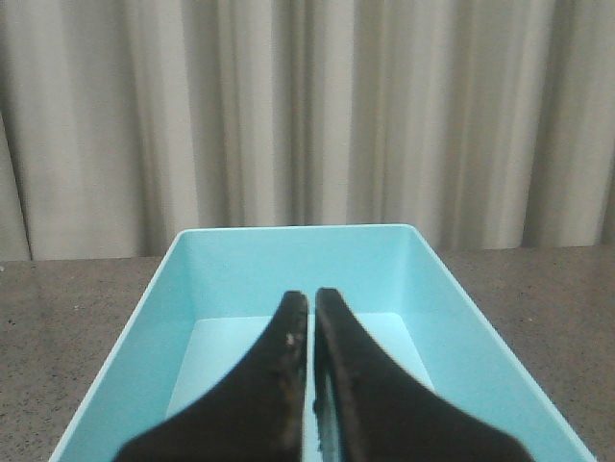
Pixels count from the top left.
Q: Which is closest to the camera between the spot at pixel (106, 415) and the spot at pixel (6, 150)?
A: Between the spot at pixel (106, 415) and the spot at pixel (6, 150), the lens is nearest to the spot at pixel (106, 415).
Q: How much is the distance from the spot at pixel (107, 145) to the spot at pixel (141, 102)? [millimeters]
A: The spot at pixel (141, 102) lies at a distance from the spot at pixel (107, 145) of about 74 mm.
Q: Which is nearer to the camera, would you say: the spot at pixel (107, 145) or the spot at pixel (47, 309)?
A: Comparing the spot at pixel (107, 145) and the spot at pixel (47, 309), the smaller distance from the camera belongs to the spot at pixel (47, 309).
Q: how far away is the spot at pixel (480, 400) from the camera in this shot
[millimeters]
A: From where the picture was taken, the spot at pixel (480, 400) is about 312 mm away.
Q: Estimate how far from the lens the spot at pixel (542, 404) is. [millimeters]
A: Relative to the camera, the spot at pixel (542, 404) sits at a depth of 244 mm.
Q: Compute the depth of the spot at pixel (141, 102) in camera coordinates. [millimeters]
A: The spot at pixel (141, 102) is at a depth of 641 mm.
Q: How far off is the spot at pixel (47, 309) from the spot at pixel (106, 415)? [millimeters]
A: The direct distance between the spot at pixel (106, 415) and the spot at pixel (47, 309) works out to 328 mm.
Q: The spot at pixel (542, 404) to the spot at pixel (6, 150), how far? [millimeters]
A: The distance separating the spot at pixel (542, 404) and the spot at pixel (6, 150) is roughly 647 mm.
